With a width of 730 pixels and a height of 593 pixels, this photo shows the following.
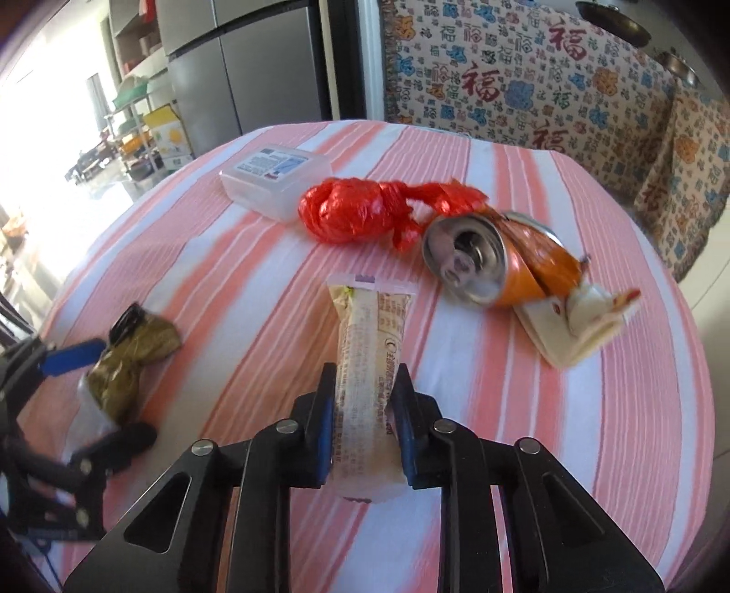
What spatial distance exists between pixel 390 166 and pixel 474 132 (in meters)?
0.70

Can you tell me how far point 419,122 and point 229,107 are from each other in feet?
2.54

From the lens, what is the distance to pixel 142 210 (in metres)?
0.25

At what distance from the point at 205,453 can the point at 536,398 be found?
0.442ft

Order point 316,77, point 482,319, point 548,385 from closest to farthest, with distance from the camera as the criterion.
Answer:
point 548,385 → point 482,319 → point 316,77

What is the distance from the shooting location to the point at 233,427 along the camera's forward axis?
110 millimetres

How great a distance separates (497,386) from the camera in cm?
11.6

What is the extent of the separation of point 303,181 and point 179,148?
1.60 metres

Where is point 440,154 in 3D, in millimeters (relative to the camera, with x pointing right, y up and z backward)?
(79, 149, -250)

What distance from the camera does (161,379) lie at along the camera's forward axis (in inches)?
4.91

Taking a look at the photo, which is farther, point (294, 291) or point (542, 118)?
point (542, 118)

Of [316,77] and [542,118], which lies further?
[316,77]

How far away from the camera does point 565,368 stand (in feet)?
0.37

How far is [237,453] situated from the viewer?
0.07m

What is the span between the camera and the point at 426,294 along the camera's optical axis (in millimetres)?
149

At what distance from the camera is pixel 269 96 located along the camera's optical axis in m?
0.79

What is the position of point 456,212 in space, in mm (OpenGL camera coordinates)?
(40, 38, -113)

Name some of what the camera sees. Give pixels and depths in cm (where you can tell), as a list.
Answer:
- clear lidded plastic box (276, 176)
- knotted red plastic bag (351, 215): 13.9 cm
- crushed orange drink can (493, 260): 11.4 cm
- pink-and-white striped tablecloth (593, 434)
- pale printed plastic snack wrapper (370, 365): 10.4 cm
